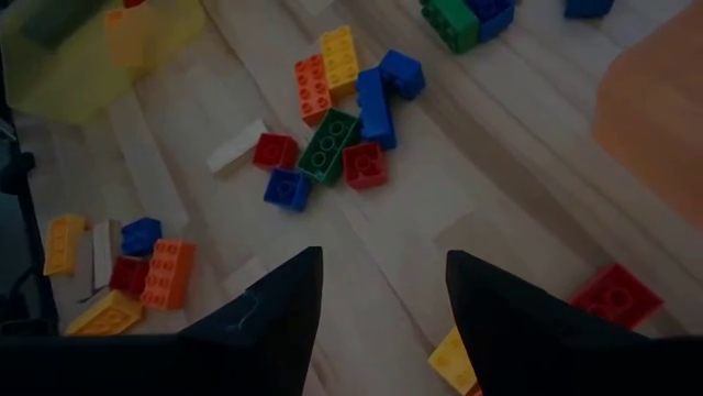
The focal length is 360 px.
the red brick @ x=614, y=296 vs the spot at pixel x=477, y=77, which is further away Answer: the spot at pixel x=477, y=77
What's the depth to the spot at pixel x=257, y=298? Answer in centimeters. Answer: The depth is 7.2cm.
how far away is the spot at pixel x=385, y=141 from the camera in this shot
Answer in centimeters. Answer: Close to 30.1cm.
